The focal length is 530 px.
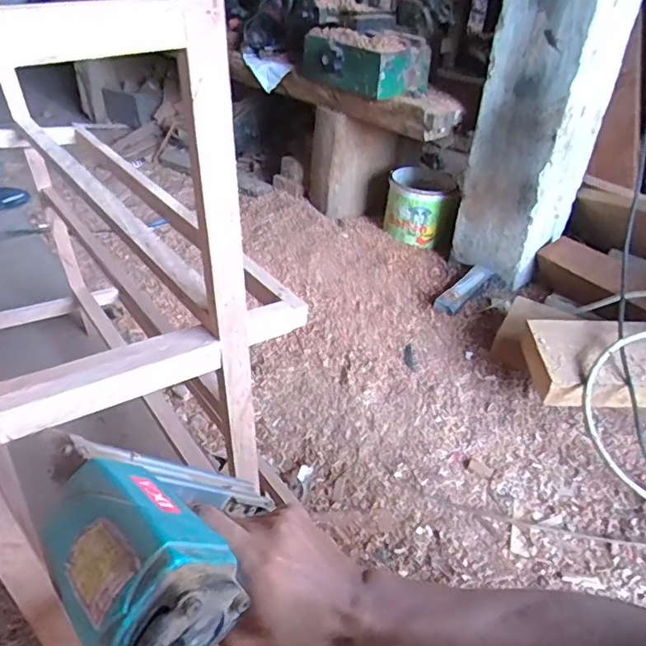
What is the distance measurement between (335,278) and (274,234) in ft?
0.808

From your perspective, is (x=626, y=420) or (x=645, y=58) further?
(x=645, y=58)

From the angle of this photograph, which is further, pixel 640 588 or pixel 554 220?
pixel 554 220

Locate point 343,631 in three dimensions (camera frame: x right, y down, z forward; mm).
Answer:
(12, 182, 314)

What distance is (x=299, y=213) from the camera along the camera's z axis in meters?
1.475

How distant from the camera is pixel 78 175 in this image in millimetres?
639

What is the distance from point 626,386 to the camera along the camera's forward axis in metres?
0.885

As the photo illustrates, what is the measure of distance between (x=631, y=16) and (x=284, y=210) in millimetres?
884

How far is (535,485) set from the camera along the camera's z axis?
0.868 meters

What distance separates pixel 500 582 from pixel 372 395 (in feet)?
1.267

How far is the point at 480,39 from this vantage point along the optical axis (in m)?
2.055

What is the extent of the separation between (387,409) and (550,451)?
0.290 meters

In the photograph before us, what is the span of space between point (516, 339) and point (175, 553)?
38.03 inches

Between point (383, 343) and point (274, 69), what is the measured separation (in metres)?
0.773

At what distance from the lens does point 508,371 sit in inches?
41.10

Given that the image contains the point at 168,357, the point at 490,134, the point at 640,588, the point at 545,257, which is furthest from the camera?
the point at 545,257

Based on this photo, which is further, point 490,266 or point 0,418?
point 490,266

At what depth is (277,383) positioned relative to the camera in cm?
102.1

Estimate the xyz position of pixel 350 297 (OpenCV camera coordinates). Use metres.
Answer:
(0.063, -0.059, 1.212)

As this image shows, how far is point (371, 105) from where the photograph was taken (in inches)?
47.39

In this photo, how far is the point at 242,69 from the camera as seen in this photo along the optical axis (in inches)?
56.91

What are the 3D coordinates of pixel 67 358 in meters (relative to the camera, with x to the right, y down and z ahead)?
(-0.499, 0.069, 1.041)

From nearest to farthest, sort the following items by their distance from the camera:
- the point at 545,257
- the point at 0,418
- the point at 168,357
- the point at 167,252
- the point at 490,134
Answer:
the point at 0,418 → the point at 168,357 → the point at 167,252 → the point at 490,134 → the point at 545,257
